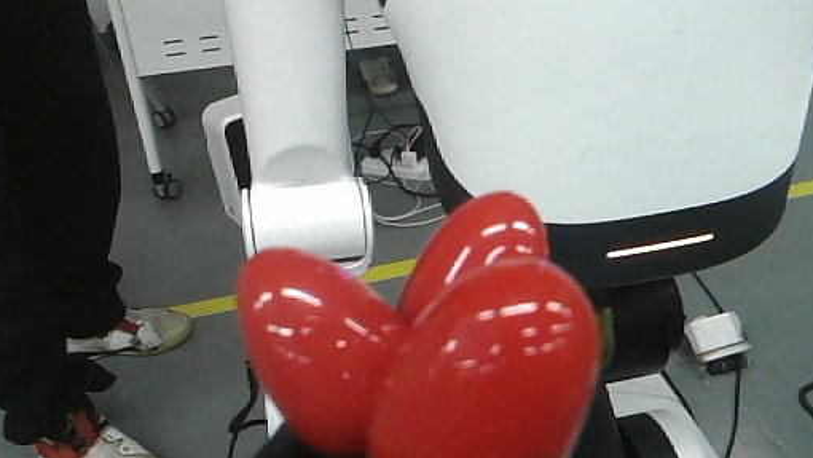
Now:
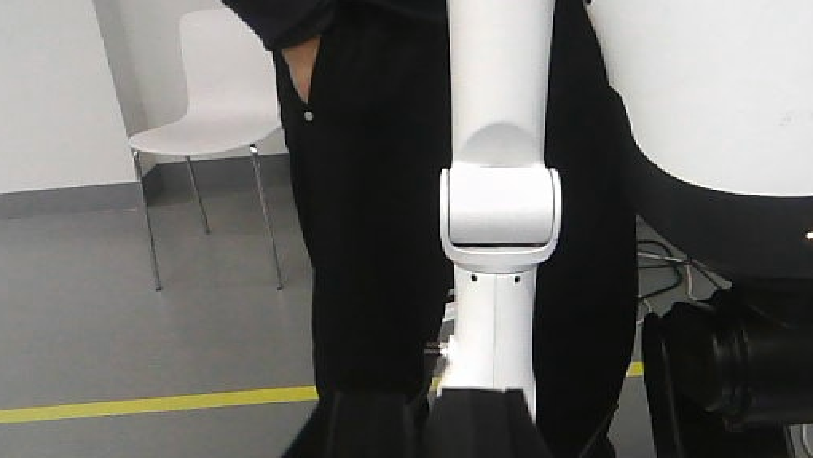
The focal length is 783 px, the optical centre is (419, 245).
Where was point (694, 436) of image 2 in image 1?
hidden
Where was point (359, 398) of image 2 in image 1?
on the gripper
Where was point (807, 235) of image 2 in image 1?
[608, 254]
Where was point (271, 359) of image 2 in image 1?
hidden
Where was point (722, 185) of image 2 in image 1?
hidden
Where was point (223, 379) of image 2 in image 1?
hidden
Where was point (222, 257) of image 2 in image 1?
hidden
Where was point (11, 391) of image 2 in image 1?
out of view
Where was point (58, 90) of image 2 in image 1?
out of view
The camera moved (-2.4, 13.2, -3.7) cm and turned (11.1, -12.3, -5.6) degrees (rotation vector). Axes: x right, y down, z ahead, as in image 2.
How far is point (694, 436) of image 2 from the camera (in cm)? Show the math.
Same point in image 1: hidden, so can't triangulate
Estimated depth ≈ 87.3 cm
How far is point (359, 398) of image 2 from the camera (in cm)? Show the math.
Same point in image 1: it moves with the camera, so can't triangulate
Estimated depth ≈ 10.8 cm
